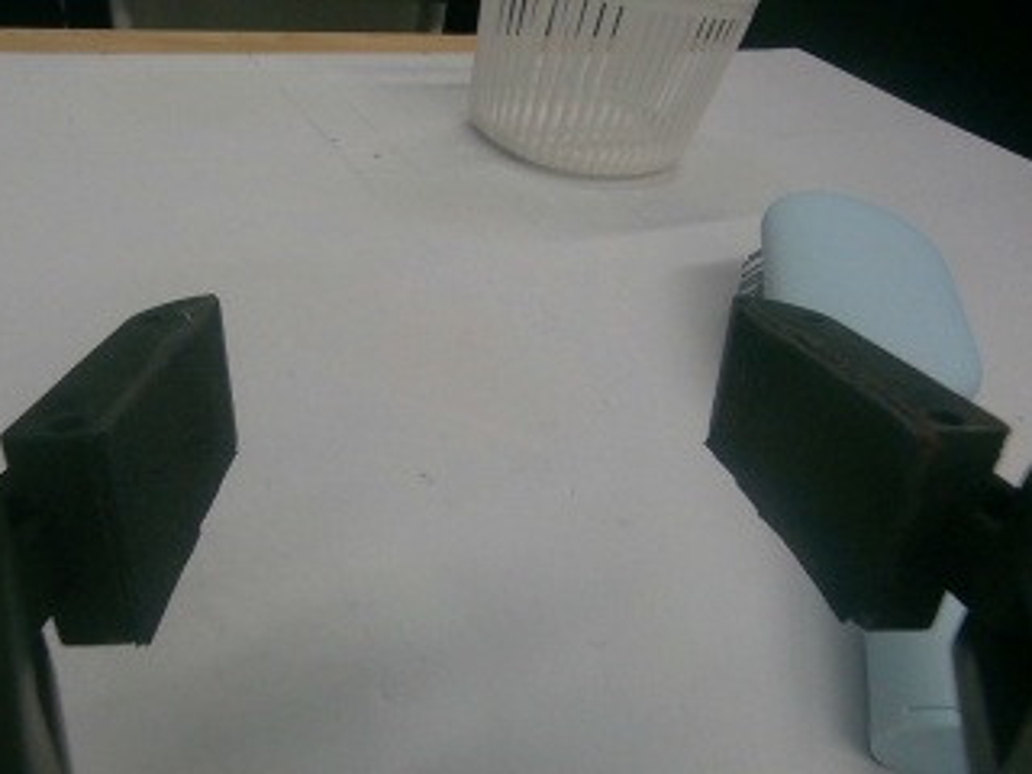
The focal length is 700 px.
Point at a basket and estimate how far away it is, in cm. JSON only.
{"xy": [598, 72], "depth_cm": 32.1}
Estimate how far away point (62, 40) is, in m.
0.406
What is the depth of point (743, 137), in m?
0.456
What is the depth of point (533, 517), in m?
0.192
